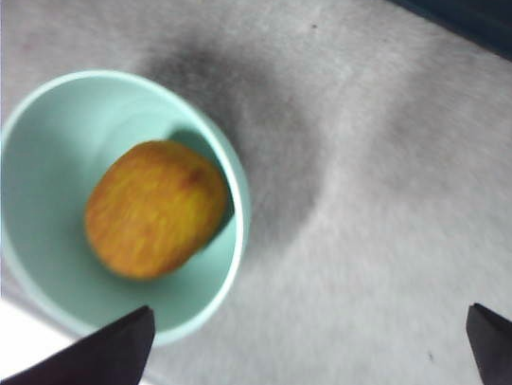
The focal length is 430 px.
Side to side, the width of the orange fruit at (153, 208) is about 7.1 cm.
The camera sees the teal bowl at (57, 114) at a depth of 19.3 cm.
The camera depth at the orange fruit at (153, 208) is 19.4 cm.
